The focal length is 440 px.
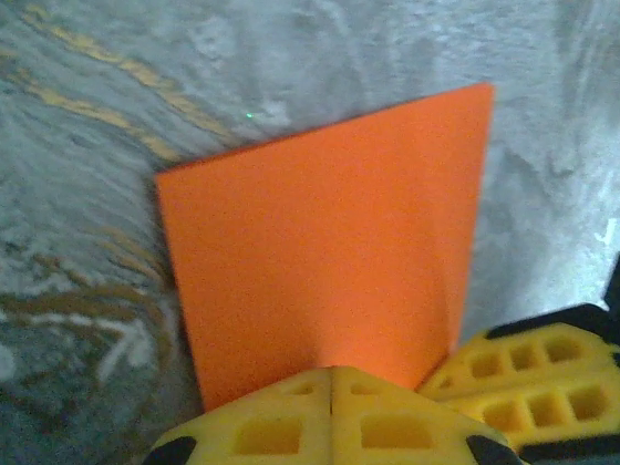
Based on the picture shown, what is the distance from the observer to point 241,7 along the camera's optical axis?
0.200 ft

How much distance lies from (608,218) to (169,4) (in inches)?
12.49

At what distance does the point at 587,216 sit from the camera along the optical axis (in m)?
0.242

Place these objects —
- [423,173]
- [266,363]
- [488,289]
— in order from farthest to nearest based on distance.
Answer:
[488,289] > [423,173] > [266,363]

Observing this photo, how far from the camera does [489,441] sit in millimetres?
61

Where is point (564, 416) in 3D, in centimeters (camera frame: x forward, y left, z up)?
(11.7, -7.0, -5.1)

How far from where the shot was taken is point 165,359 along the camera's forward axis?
7.1 cm

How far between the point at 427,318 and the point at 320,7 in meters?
0.095

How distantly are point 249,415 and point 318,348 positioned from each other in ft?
0.093

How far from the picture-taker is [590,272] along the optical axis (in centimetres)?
29.8

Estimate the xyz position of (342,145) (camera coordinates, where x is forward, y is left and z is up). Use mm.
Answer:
(83, -6, 17)

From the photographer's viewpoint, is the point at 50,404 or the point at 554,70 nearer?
the point at 50,404

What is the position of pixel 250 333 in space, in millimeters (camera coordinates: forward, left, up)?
(81, 11, -19)

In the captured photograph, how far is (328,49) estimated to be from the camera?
7.4 centimetres

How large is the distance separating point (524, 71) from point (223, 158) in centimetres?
10.7

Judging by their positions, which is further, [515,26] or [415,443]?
[515,26]

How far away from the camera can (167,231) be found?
0.064 metres

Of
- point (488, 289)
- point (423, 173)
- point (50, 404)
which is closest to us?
point (50, 404)

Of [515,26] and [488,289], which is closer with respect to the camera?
[515,26]

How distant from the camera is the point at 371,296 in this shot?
0.348ft

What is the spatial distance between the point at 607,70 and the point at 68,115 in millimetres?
216

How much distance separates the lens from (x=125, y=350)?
6.6cm

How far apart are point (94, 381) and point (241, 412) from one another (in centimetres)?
2.3
